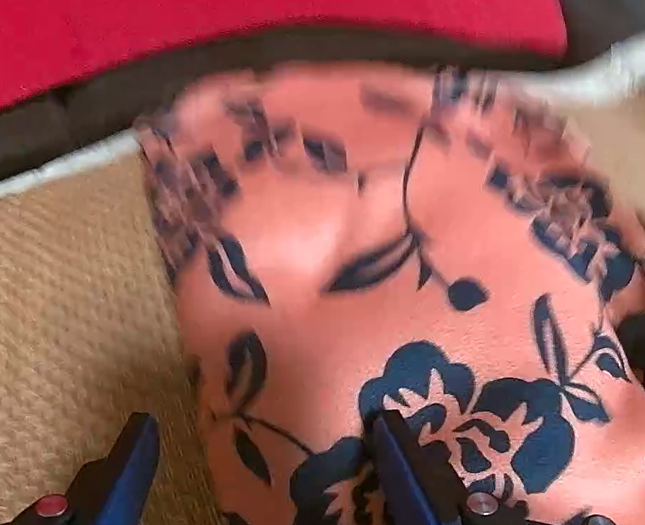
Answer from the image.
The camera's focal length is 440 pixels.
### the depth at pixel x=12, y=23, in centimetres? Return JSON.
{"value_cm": 30.9}

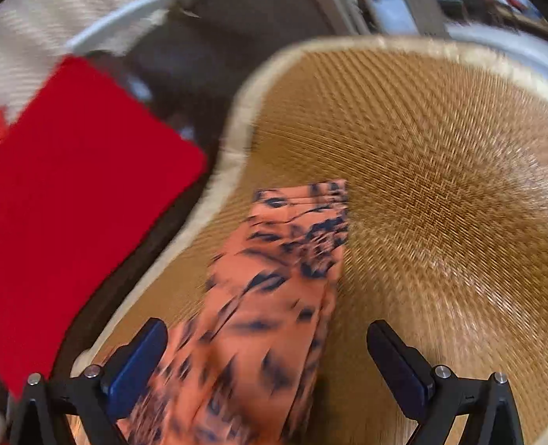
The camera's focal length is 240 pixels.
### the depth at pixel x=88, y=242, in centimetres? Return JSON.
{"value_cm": 37.0}

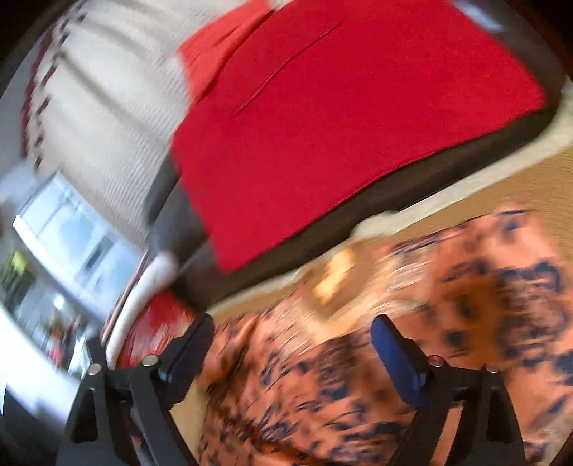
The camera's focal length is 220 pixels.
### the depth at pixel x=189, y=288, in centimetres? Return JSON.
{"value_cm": 73.6}

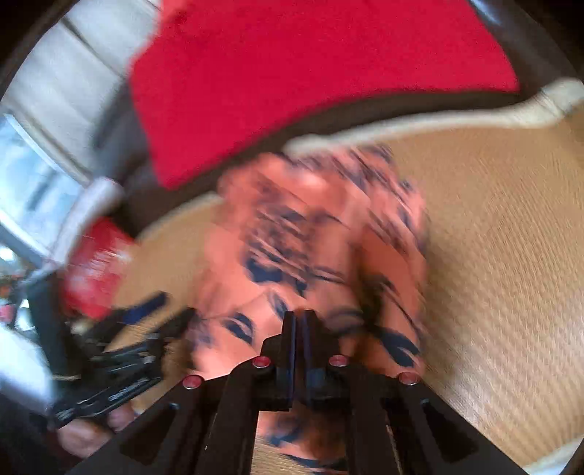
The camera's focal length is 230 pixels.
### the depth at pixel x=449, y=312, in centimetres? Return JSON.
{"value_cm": 15.1}

